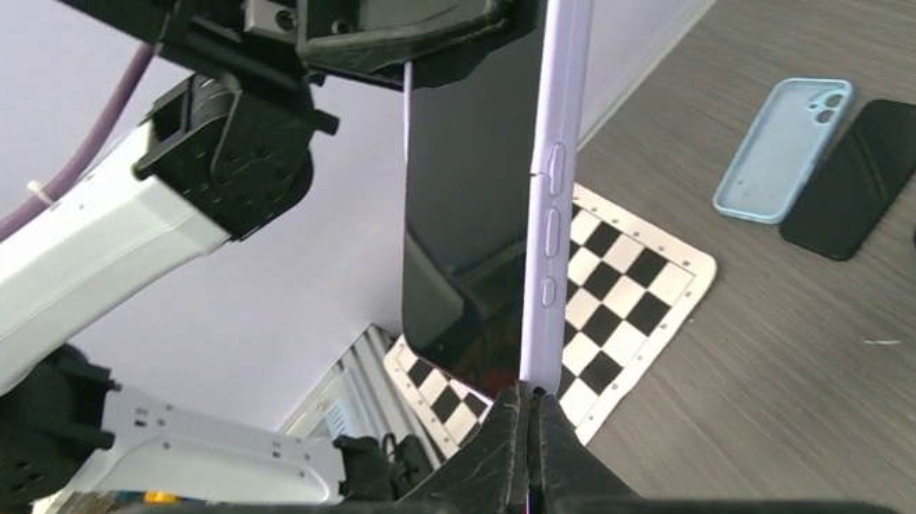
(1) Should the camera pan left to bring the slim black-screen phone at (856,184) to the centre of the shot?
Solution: No.
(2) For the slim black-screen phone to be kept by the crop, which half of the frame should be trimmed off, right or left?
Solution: Left.
